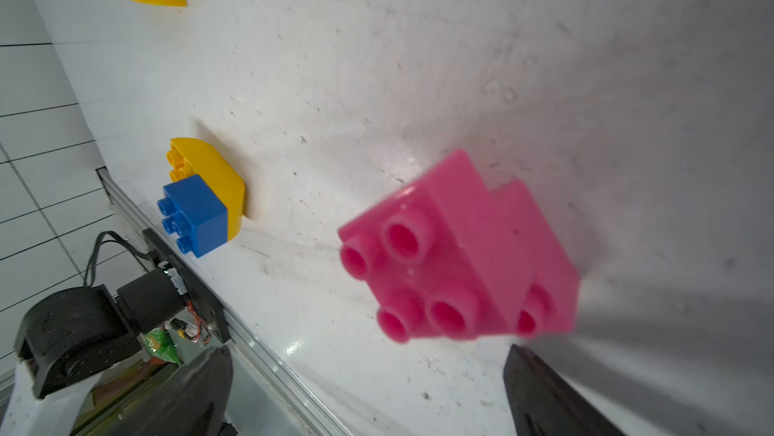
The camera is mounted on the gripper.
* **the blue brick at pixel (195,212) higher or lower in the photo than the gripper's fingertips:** higher
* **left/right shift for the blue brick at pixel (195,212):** left by 95 mm
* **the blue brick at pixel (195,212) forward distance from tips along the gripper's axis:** 74 mm
